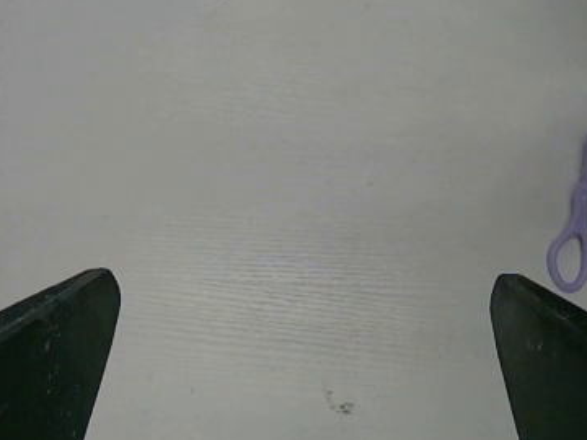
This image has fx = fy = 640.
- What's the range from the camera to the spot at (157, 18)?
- 41.7cm
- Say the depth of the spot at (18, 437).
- 10.6cm
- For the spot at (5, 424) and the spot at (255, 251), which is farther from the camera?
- The spot at (255, 251)
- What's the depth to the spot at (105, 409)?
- 35.5cm
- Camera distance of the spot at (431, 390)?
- 35.4cm
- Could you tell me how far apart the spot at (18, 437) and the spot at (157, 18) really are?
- 35.5cm
